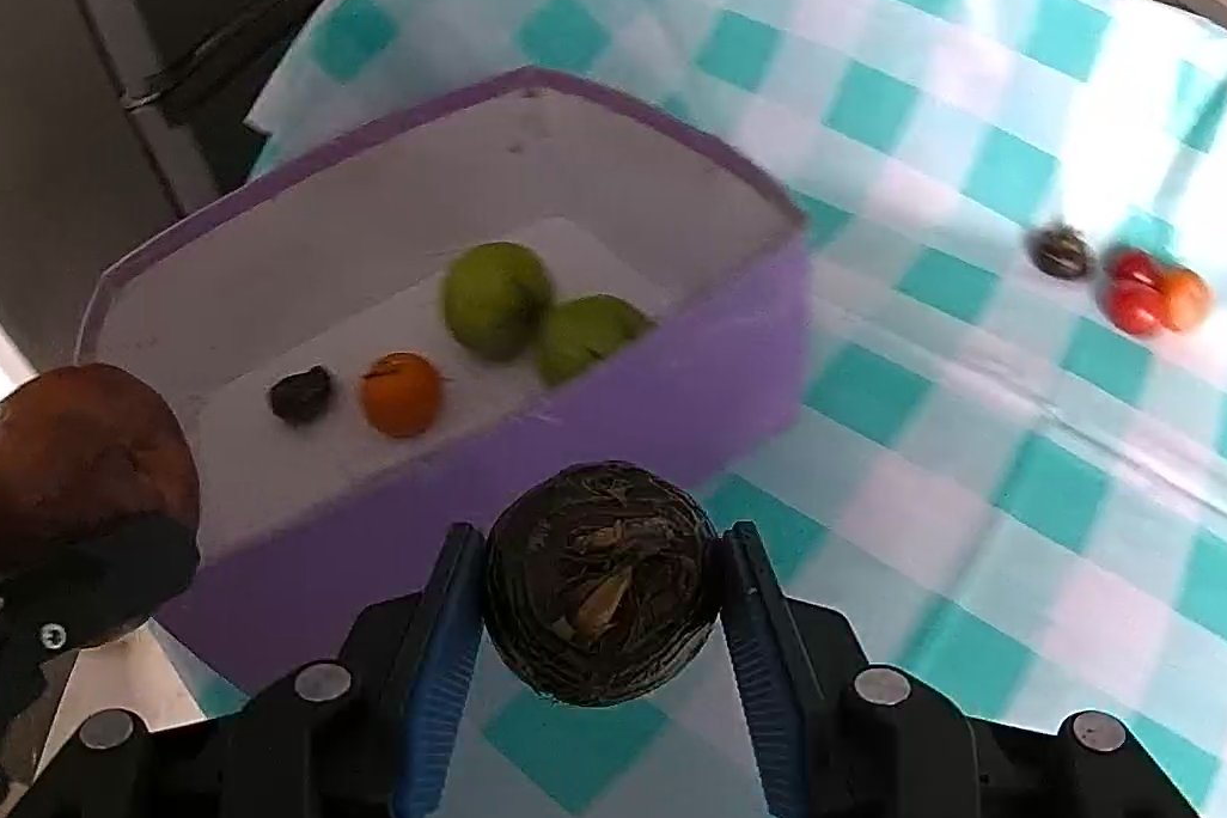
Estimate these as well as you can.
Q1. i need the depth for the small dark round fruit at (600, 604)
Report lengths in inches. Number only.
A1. 3.9

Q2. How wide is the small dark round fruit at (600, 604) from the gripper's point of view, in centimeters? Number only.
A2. 3.3

